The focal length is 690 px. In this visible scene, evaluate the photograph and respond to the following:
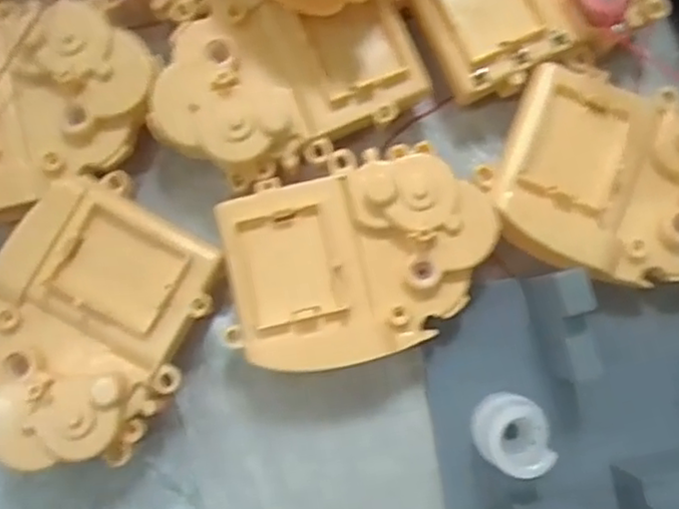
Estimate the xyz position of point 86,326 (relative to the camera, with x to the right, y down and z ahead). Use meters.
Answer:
(-0.089, 0.025, 0.247)

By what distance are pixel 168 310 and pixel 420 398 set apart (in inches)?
4.03

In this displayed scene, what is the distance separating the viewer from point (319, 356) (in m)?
0.247

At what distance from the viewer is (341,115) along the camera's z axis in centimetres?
25.9

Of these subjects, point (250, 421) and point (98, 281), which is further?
point (250, 421)

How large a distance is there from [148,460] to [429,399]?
111 mm

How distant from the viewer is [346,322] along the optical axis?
24.8cm

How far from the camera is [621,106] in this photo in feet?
0.839

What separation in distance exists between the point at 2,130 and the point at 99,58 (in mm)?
45

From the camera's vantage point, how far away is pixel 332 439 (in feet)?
0.897

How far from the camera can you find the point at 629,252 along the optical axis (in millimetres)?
250

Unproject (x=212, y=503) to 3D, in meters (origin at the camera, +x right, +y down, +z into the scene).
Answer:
(-0.049, 0.097, 0.271)

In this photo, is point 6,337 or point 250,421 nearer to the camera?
point 6,337

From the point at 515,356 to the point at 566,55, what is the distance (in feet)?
0.390

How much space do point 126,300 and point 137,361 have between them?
22 mm

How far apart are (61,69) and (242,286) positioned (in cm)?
9.9

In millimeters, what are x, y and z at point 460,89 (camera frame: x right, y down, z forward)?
(46, -63, 263)

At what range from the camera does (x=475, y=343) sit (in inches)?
10.55

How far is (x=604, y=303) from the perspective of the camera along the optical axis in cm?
26.9

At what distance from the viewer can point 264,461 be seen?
272 mm
